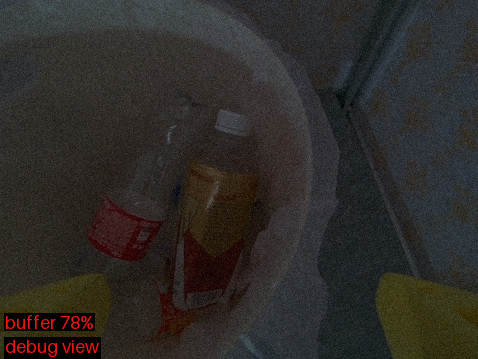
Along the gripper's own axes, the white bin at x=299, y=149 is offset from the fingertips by 0.03 metres to the right, 0.02 metres up and 0.08 metres forward.
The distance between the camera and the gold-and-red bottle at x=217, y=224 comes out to 0.24 metres.
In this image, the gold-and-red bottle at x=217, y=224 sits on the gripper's left.
